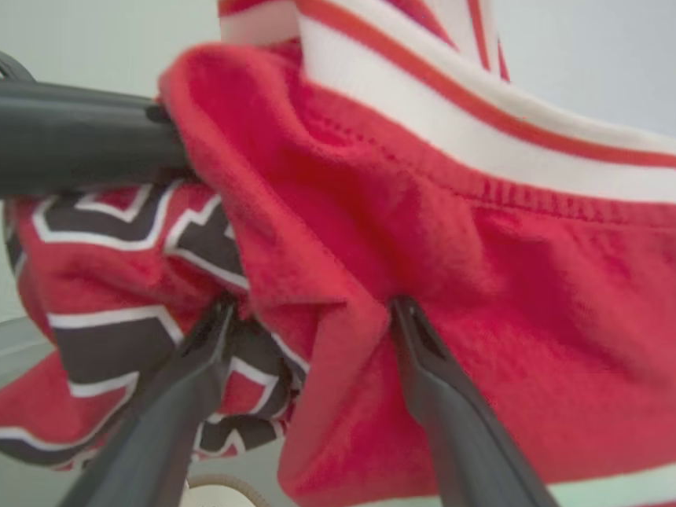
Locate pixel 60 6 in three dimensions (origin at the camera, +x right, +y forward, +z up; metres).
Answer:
(-0.316, 0.431, 0.283)

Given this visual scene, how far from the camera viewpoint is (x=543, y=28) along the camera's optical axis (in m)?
0.507

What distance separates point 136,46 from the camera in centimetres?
45.5

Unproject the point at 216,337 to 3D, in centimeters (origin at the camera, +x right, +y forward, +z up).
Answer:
(-2.8, 8.5, -1.9)

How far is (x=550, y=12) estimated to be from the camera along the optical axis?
1.641 ft

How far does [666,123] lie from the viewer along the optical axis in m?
0.446

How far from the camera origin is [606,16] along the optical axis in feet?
1.535

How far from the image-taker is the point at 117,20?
0.447 meters

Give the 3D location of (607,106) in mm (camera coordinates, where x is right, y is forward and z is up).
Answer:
(327, 485, 179)

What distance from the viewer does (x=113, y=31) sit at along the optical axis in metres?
0.448

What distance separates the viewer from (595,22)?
0.476 metres

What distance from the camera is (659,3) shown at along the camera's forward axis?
1.409 feet
